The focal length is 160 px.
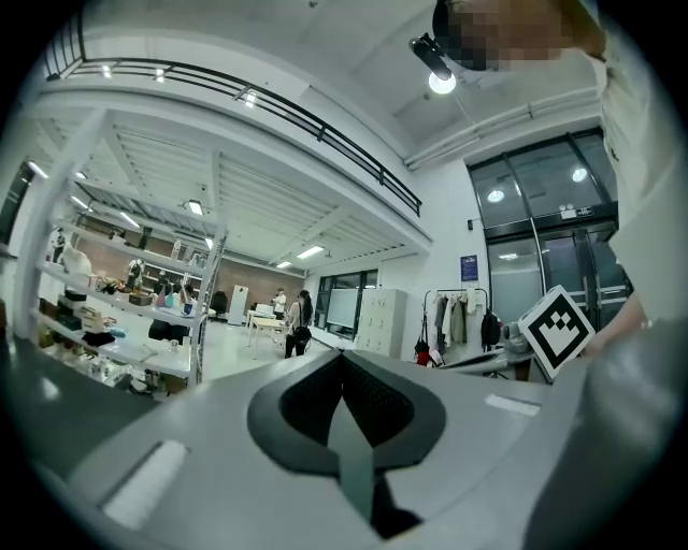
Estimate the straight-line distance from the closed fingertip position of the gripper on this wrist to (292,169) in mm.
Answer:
1900

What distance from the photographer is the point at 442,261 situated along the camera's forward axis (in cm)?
292.4

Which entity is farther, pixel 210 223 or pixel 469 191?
pixel 469 191

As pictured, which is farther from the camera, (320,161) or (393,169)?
(393,169)

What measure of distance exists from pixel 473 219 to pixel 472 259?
0.81 meters

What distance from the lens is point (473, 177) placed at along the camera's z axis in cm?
294.0

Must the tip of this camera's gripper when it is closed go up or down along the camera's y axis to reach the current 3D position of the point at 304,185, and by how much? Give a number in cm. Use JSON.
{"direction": "up", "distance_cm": 108.1}

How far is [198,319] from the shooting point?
988 millimetres

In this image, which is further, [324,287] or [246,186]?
[324,287]

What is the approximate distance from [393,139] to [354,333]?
536.5cm

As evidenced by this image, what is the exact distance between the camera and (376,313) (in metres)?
3.33

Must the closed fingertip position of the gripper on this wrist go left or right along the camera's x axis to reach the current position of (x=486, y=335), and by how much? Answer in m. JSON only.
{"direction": "right", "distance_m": 2.145}

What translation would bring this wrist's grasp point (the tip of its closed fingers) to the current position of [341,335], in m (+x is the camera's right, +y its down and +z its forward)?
(-0.100, 1.984, 4.883)

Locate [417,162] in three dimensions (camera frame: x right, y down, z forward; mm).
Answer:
(1908, -2853, 3551)

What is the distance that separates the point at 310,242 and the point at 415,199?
9.205ft

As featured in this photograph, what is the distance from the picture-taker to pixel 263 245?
4731mm

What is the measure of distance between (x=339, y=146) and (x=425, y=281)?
2975 mm

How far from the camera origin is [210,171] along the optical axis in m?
1.53

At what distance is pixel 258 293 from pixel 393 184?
5.75 meters

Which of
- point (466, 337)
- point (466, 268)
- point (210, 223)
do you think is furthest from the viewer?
point (466, 268)

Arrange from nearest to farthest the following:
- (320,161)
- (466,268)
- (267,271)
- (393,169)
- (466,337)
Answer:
(320,161) < (466,337) < (466,268) < (393,169) < (267,271)

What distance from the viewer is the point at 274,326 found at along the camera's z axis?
125.28 inches

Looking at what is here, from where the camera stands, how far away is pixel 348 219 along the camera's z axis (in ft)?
9.50

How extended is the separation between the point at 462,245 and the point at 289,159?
3.13m

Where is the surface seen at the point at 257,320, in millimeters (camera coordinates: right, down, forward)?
(-2008, 1127, 3428)

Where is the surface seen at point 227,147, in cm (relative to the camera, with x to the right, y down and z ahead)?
(-117.9, -126.1, 118.8)

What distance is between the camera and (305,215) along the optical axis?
2905 millimetres
